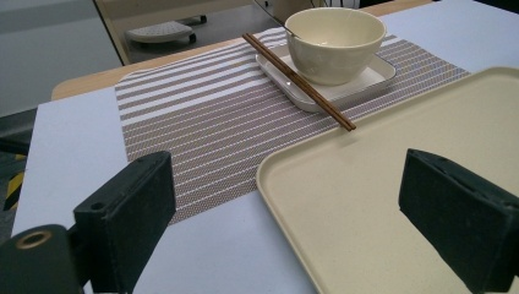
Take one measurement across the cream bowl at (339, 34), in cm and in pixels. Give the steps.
Real span ~ 10.2 cm
Edge pixels: (288, 46), (378, 46)
Span in pixels = 378 - 288 = 90 px
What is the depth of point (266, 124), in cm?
30.3
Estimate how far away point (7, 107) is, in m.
1.165
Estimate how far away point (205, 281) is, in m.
0.190
